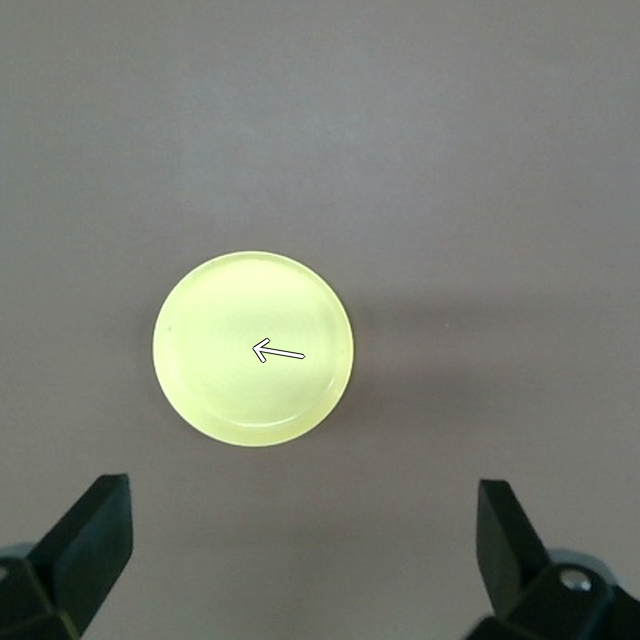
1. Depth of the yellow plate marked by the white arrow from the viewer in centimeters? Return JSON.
{"result_cm": 56.2}
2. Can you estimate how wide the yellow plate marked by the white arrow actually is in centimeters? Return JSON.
{"result_cm": 18.7}
